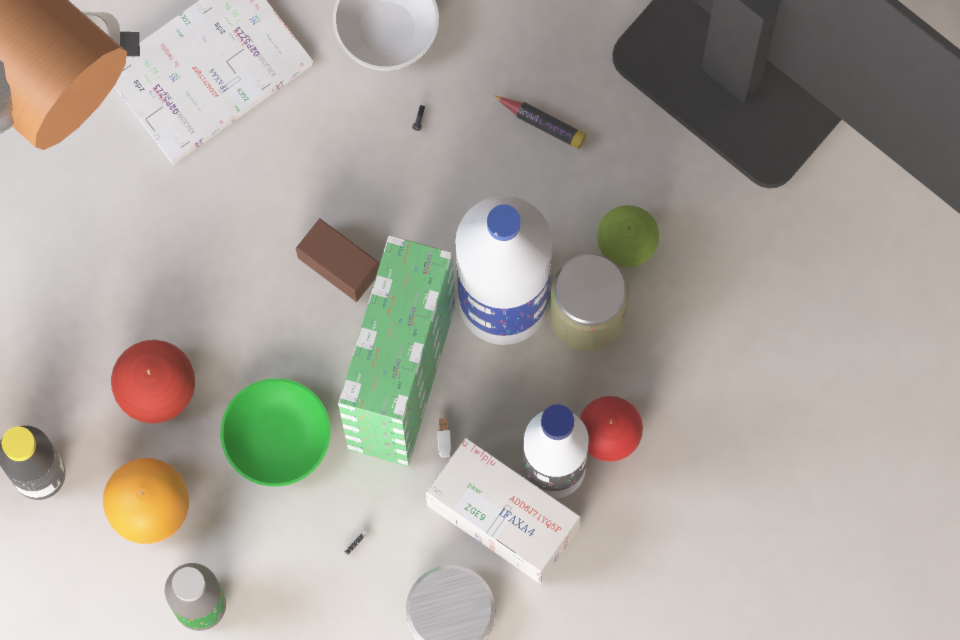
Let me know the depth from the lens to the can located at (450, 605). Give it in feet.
11.3

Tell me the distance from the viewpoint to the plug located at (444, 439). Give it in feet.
11.5

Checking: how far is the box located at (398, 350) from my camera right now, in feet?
10.9

